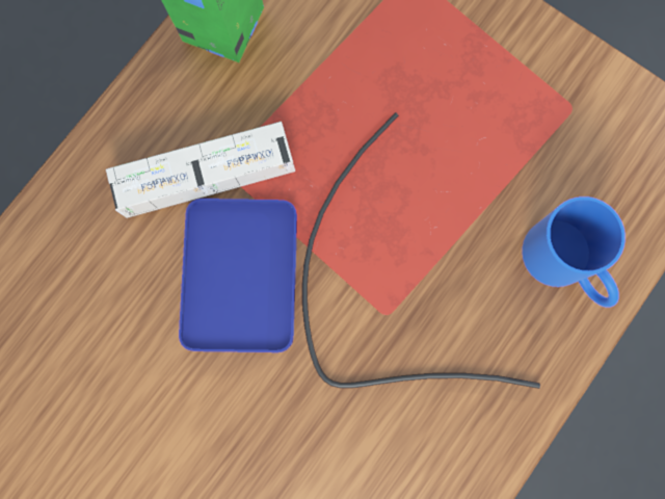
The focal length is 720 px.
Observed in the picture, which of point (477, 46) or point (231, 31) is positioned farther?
point (477, 46)

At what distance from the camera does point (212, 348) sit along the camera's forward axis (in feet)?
2.52

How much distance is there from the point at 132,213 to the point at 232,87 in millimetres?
180

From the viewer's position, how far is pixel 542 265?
0.72 metres

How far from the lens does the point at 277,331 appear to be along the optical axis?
0.77 metres

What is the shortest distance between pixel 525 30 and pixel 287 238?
36.4 centimetres

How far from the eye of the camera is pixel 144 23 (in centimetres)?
168.6

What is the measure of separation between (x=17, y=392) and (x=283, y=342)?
283 mm

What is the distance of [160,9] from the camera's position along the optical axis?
5.547ft

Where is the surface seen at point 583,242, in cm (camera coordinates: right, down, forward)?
(27.4, -0.7, 77.8)

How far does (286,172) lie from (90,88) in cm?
103.8

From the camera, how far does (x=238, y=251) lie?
0.79 metres

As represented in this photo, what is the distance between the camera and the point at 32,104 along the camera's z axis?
65.35 inches

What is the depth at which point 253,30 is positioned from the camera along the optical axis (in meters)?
0.83

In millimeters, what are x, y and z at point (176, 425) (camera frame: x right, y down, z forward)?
(-163, 184, 761)

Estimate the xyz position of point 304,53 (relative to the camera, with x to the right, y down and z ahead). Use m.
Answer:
(-0.031, -0.223, 0.827)

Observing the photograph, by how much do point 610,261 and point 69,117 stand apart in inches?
52.40

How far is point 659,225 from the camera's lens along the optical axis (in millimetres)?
783

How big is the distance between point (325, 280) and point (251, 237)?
0.303 feet
